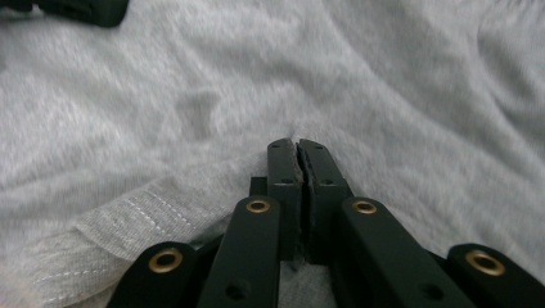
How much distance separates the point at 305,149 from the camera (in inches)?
3.91

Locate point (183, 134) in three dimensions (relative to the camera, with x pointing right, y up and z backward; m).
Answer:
(-0.037, 0.009, -0.118)

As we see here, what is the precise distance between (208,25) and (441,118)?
0.121m

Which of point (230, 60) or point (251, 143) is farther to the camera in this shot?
point (230, 60)

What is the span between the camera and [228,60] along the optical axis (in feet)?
0.450

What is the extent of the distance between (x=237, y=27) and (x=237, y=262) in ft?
0.406

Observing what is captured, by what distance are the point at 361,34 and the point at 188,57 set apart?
3.48 inches

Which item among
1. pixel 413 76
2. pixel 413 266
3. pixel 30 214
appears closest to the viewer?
pixel 413 266

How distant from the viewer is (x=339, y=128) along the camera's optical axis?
0.114 metres

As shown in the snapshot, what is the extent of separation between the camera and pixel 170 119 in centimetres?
12.3

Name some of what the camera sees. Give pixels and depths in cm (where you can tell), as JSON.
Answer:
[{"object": "shorts", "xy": [386, 96], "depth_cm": 12.1}, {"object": "stitched hem", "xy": [129, 225]}]

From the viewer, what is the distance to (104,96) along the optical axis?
130 mm

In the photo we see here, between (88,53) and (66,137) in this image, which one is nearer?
(66,137)

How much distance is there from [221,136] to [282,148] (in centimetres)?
2.9

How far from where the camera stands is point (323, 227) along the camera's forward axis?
0.080 m

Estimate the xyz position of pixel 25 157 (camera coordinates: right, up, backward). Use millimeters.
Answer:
(-103, -1, -116)

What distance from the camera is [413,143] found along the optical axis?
0.111 m

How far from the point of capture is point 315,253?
0.268ft
